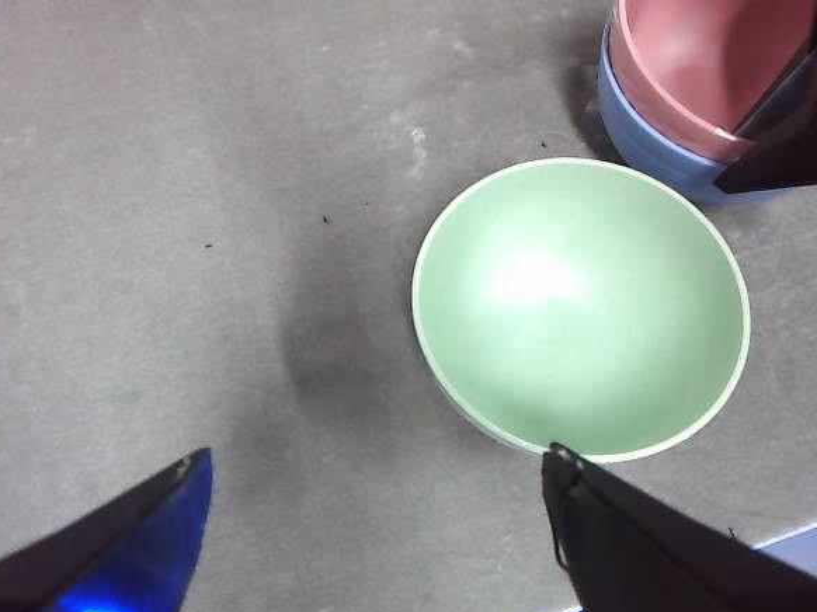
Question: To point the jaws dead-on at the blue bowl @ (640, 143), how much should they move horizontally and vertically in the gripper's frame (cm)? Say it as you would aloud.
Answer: Right fourteen centimetres and up five centimetres

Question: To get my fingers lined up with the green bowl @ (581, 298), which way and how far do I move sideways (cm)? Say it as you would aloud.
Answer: Right eleven centimetres

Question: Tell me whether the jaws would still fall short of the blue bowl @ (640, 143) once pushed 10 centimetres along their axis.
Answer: Yep

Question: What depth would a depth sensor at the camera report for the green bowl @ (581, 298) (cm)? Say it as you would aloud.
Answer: Thirty-six centimetres

